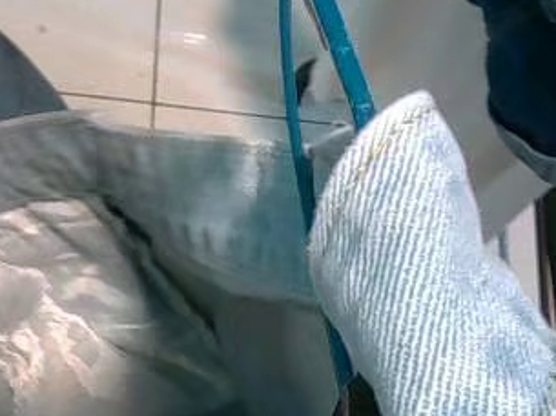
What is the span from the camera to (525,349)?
7.3 cm

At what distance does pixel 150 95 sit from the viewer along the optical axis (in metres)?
1.130

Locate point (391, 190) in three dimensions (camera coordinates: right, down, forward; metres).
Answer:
(0.014, -0.002, 0.087)

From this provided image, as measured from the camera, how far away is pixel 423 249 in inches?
3.23

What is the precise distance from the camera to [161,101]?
44.47 inches

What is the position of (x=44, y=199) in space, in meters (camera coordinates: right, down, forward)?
(-0.100, -0.003, 0.331)

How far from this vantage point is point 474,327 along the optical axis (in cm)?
7.4

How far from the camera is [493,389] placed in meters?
0.070

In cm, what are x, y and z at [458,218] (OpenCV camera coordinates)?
(2.2, 0.1, 8.7)

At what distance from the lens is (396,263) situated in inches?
3.22

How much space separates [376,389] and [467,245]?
0.068 feet

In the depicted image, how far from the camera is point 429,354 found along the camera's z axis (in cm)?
7.3

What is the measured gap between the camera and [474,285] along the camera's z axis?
7.9 centimetres
